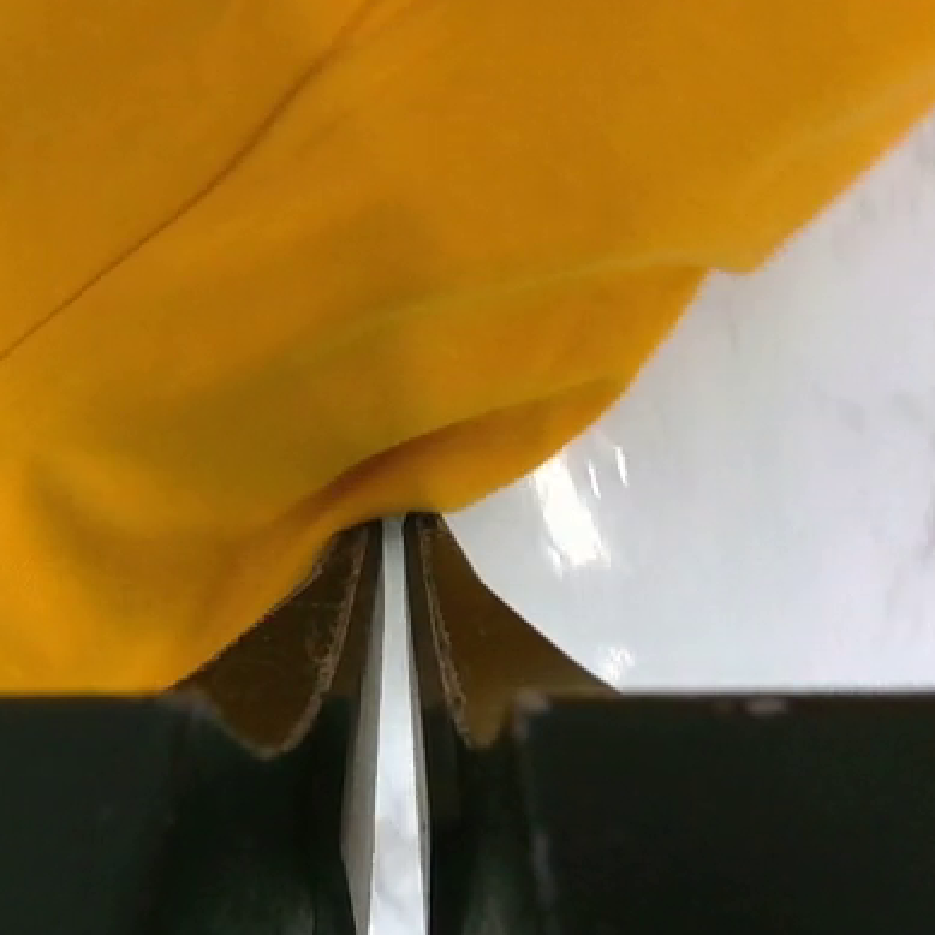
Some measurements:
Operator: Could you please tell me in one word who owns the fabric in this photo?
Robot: Unknown
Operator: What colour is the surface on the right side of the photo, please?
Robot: White or pale grey
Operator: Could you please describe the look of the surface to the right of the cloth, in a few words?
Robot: Glossy, with bright reflections
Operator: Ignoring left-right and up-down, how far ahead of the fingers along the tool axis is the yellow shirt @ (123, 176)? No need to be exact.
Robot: 3 cm
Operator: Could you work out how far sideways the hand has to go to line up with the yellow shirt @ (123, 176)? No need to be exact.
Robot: 4 cm to the left
